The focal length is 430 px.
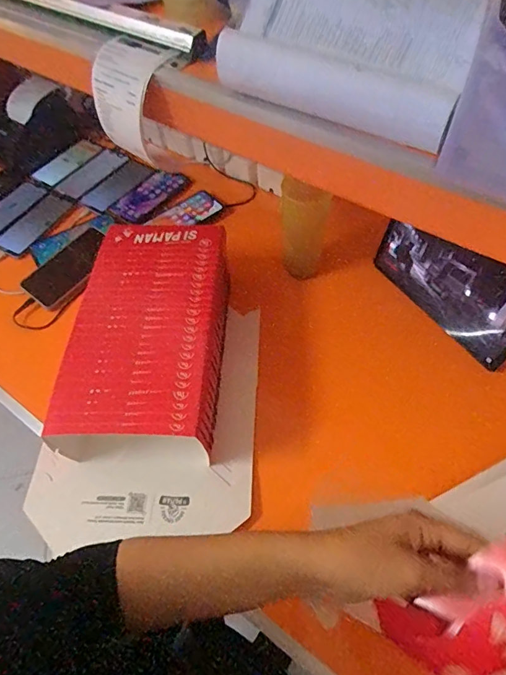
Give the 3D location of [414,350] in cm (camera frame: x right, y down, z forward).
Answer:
(27.0, 2.2, 72.5)

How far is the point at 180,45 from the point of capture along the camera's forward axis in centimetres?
45.4

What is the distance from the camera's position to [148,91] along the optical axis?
0.465 m

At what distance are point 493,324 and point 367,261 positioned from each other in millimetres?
220

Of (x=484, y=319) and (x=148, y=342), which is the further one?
(x=484, y=319)

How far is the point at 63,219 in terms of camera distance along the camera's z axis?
0.832 meters

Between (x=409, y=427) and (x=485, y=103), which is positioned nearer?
(x=485, y=103)

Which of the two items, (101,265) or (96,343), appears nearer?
(96,343)

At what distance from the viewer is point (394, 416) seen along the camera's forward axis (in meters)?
0.743

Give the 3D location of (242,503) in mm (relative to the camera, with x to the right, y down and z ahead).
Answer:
(-13, 206, 537)

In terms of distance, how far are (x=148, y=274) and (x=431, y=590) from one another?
0.473m

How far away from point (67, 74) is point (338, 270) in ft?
3.425

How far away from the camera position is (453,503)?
517 mm

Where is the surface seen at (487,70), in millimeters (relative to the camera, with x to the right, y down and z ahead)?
(146, -166, 270)

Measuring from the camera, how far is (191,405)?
0.486 metres

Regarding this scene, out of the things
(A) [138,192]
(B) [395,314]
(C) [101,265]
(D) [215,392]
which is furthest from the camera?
(A) [138,192]

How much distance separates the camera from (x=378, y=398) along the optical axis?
29.48 inches

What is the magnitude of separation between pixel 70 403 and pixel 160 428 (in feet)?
0.359

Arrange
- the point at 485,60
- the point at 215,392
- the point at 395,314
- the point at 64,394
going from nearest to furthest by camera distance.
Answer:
the point at 485,60
the point at 64,394
the point at 215,392
the point at 395,314

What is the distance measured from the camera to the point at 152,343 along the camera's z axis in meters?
0.530

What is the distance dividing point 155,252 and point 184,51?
25.2 centimetres

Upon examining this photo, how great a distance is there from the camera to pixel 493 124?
0.962 ft

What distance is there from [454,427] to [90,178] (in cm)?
85.0
